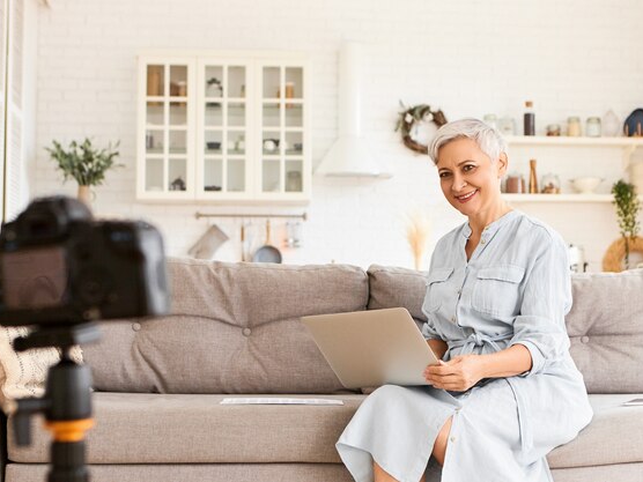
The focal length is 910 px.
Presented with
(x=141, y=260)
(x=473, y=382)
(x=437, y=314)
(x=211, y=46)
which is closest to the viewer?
(x=141, y=260)

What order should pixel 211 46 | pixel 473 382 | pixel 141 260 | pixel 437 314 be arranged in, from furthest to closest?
pixel 211 46 → pixel 437 314 → pixel 473 382 → pixel 141 260

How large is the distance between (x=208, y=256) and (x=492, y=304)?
3826 mm

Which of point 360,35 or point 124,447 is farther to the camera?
point 360,35

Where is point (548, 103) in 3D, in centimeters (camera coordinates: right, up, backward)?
(160, 97, -642)

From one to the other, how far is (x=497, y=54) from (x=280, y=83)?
158 cm

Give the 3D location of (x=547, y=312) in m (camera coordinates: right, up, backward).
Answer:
(0.59, -0.19, -2.38)

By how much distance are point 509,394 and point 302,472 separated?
609 mm

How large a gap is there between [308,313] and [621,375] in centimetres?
108

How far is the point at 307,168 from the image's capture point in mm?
5937

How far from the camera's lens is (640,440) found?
8.30 feet

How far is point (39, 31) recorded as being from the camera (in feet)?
19.9

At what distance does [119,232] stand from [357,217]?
529cm

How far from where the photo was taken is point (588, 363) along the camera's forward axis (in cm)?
308

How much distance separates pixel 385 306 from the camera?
312 cm

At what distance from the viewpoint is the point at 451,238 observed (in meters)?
2.74

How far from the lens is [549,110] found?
642 cm

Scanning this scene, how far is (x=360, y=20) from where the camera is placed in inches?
248

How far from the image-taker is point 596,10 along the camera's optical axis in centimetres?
648

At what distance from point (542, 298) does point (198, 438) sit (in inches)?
39.6

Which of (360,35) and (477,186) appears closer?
(477,186)

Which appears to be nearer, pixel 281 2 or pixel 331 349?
pixel 331 349

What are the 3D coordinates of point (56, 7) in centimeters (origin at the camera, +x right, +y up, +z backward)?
(-179, 157, -608)
